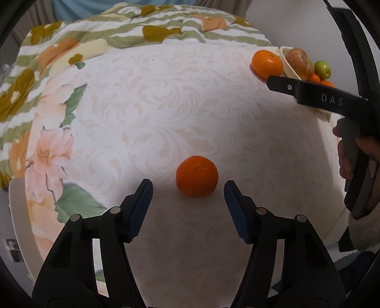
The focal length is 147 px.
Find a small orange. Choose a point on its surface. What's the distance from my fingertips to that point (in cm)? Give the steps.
Where the fingertips would meet: at (188, 183), depth ≈ 13.1 cm
Small orange: at (196, 177), depth ≈ 11.0 cm
Forward = object depth - fingertip depth = 11.0 - 13.1 = -2.1 cm
Right of the fingertips ≈ 0.6 cm
Down from the fingertips ≈ -1.0 cm
Total distance = sqrt(forward^2 + right^2 + down^2) = sqrt((-2.1)^2 + 0.6^2 + (-1.0)^2) = 2.4 cm
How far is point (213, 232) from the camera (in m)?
0.12
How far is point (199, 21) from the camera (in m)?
0.53
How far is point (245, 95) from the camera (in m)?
0.19
